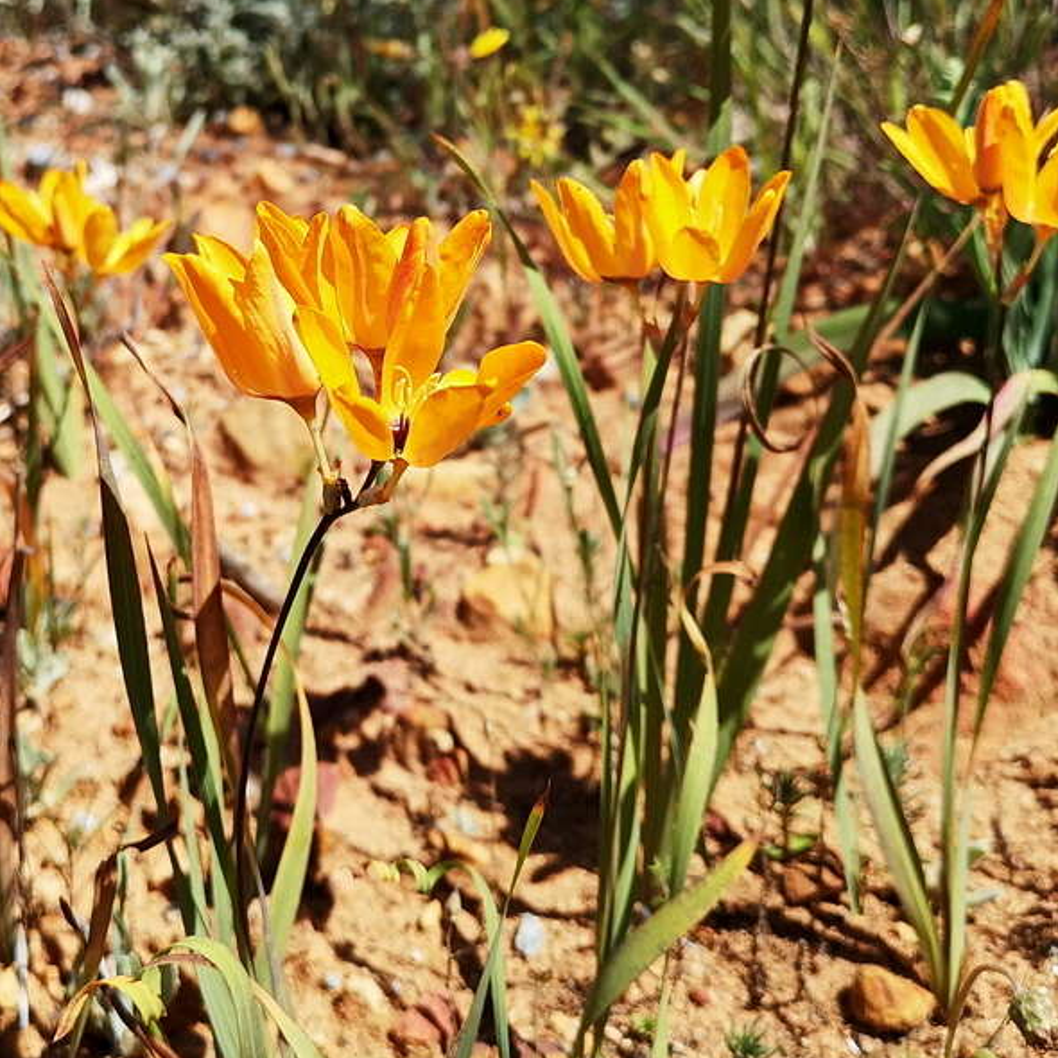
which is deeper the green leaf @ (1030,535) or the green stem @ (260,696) the green leaf
